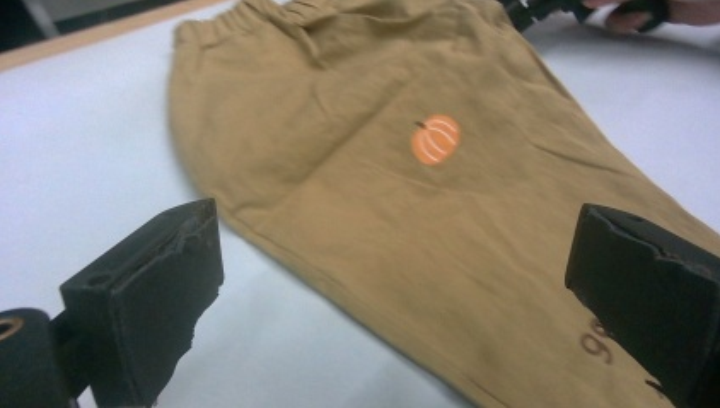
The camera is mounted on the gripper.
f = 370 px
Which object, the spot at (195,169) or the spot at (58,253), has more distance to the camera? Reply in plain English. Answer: The spot at (195,169) lies farther out.
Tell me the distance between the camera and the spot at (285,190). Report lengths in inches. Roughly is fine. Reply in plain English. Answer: It's roughly 8 inches from the lens.
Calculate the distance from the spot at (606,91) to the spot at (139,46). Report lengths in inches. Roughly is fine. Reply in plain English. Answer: My estimate is 16 inches.
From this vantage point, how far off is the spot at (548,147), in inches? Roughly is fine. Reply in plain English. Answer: The spot at (548,147) sits about 9 inches away.
